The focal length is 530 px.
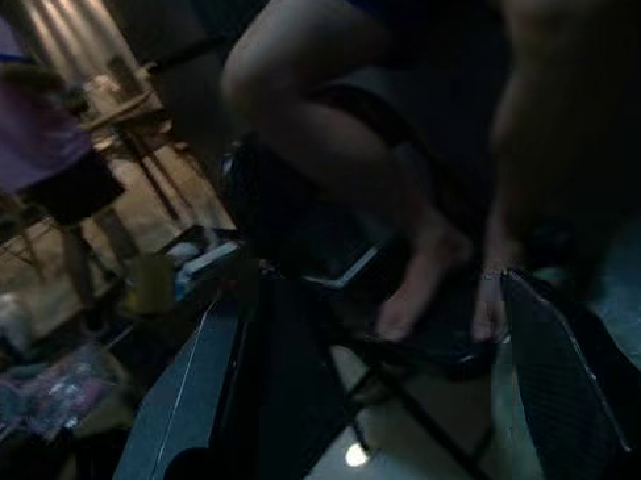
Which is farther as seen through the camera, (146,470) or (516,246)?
(516,246)

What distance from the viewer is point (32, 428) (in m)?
1.22

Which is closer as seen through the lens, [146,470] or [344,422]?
[146,470]

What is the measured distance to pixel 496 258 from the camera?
30.54 inches

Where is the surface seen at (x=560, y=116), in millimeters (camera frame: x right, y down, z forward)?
(251, -130, 538)

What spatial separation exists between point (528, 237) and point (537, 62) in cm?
33.9

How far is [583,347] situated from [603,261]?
68.4 centimetres

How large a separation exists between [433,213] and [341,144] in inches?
7.86

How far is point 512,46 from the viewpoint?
541 millimetres

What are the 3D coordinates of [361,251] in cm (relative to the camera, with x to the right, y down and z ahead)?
(8.3, 2.1, 106.6)

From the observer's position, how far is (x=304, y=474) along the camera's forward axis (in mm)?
1174

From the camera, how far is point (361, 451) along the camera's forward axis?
115.1cm

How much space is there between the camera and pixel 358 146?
2.557ft

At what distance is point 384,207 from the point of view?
2.755 ft

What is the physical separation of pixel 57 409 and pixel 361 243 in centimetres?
77.4

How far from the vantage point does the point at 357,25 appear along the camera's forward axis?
0.75m

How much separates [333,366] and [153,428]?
94.6 centimetres

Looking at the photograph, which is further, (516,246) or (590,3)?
(516,246)

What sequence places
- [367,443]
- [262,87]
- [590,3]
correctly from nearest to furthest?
1. [590,3]
2. [262,87]
3. [367,443]

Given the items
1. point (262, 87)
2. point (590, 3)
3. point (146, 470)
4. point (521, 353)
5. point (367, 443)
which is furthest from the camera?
point (367, 443)

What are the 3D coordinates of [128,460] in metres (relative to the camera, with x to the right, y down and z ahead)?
(-0.024, 0.027, 0.069)

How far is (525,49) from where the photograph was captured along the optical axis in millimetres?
511

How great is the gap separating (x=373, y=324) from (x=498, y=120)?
1.308 feet
